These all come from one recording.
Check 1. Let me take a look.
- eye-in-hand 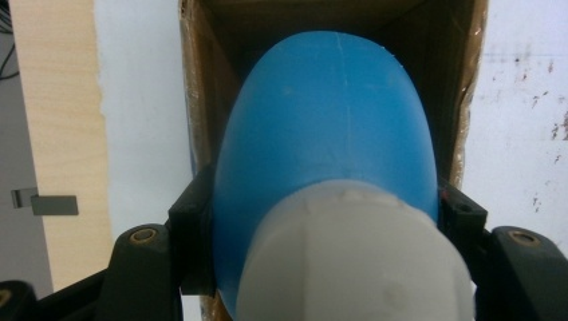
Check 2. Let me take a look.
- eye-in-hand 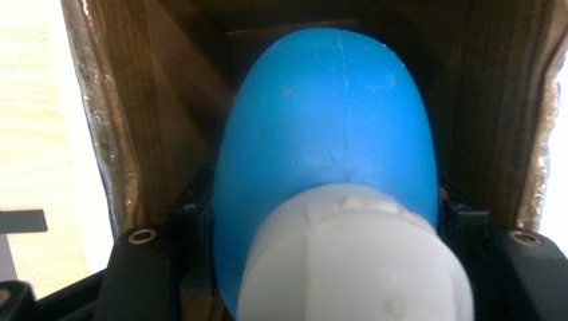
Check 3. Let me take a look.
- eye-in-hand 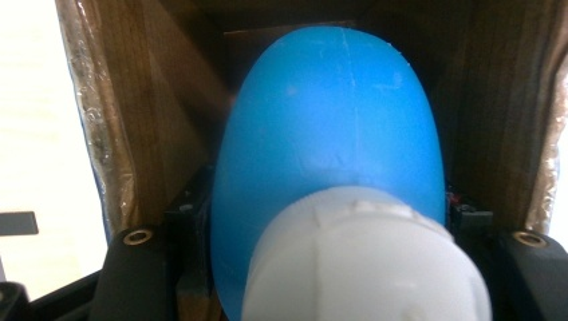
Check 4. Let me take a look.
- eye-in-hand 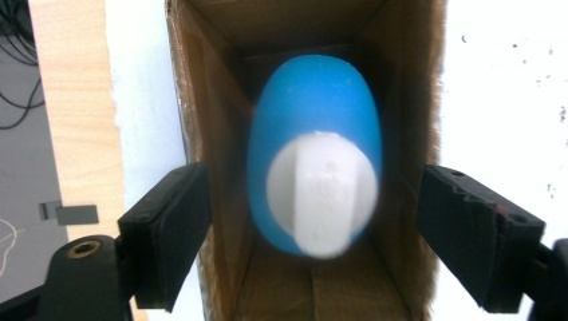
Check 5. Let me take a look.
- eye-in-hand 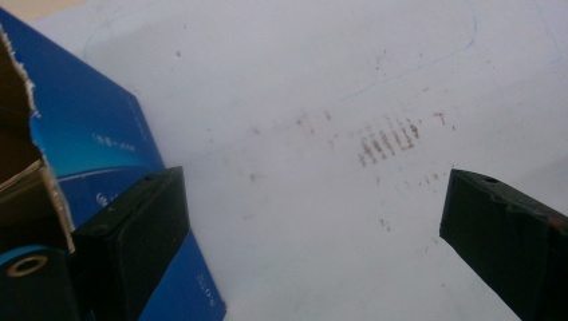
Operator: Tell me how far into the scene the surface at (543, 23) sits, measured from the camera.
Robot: 12.8 in
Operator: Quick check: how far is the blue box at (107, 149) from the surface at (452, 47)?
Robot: 13.9 in
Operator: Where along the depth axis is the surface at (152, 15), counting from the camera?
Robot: 12.5 in
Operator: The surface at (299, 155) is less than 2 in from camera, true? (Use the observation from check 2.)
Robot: No
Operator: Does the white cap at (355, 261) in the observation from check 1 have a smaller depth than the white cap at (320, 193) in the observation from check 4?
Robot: Yes
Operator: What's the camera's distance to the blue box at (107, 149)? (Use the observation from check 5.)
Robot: 7.9 in
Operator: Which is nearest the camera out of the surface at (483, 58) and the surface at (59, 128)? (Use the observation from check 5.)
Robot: The surface at (59, 128)
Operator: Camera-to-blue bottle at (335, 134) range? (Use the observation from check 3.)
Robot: 2.5 in
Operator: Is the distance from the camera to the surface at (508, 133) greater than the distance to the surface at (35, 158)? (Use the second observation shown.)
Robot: No
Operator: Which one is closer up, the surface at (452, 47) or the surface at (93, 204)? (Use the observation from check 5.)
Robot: The surface at (93, 204)
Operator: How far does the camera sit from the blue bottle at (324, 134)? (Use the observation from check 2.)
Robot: 2.5 in
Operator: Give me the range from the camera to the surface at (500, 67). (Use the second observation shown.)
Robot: 3.0 in
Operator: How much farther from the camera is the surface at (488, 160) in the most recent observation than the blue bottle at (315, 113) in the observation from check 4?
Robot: 8.1 in
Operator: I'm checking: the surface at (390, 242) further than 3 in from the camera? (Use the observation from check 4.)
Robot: Yes
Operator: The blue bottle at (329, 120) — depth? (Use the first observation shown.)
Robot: 2.6 in
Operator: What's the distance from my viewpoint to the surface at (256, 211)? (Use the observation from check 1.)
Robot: 2.6 in
